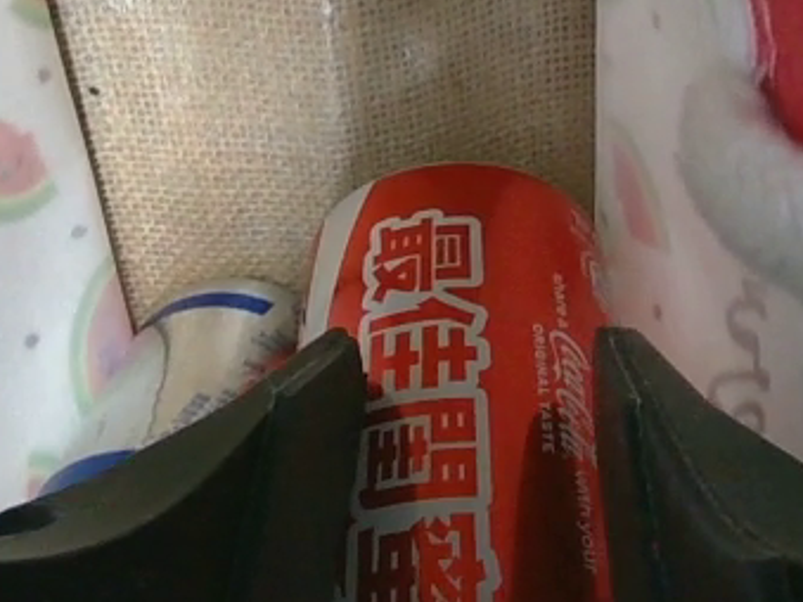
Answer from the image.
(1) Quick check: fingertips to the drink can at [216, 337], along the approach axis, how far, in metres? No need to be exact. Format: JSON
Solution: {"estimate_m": 0.03}
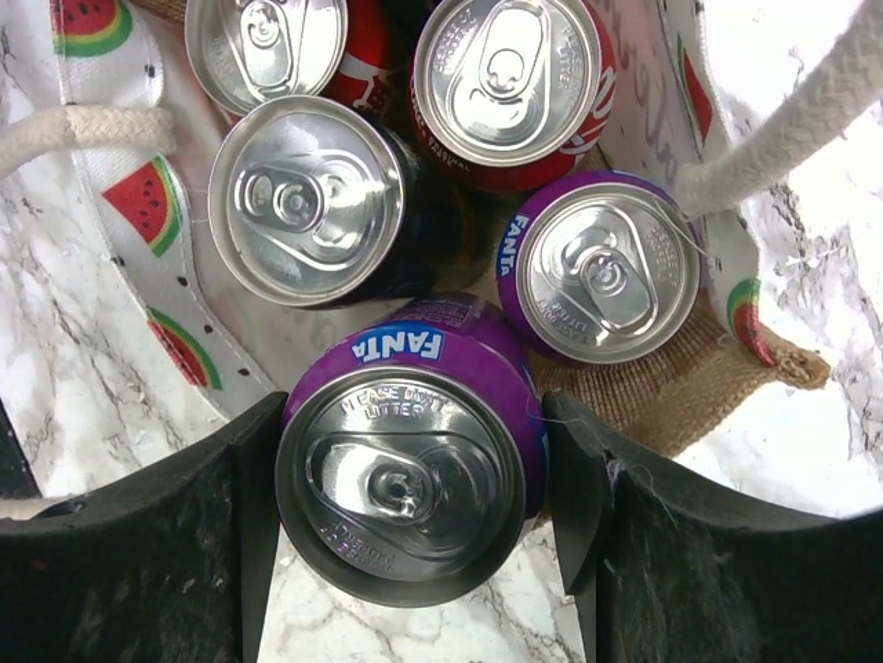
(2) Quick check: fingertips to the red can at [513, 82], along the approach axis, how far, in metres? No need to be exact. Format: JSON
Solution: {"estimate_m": 0.07}
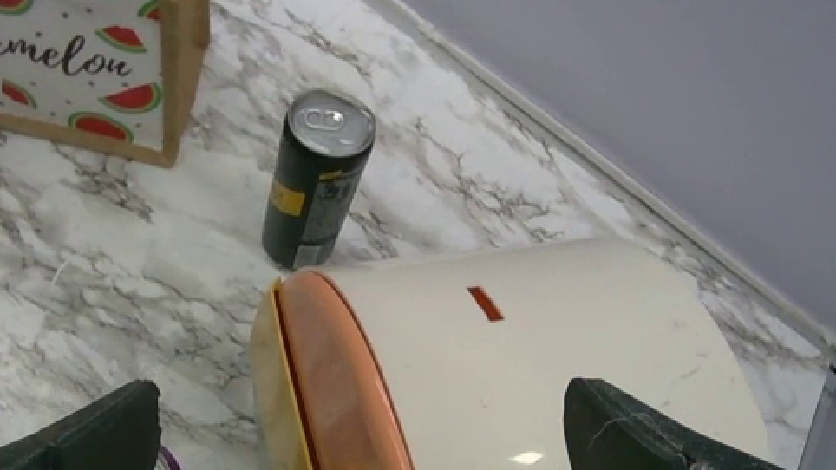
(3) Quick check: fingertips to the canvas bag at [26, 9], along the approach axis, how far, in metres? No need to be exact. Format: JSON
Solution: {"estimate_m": 0.33}
